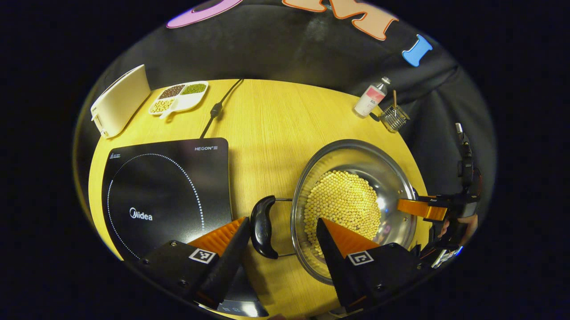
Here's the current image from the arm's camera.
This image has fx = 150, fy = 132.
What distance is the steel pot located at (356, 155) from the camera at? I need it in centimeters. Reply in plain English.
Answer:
Looks like 22.7 cm.
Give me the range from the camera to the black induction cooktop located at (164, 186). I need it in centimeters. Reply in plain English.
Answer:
I'd say 13.0 cm.
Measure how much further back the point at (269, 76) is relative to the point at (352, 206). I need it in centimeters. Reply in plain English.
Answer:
by 17.0 cm
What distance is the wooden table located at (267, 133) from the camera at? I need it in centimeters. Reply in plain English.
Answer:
Estimated at 27.3 cm.
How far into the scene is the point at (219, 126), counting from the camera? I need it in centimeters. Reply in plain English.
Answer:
The point at (219, 126) sits about 25.2 cm away.
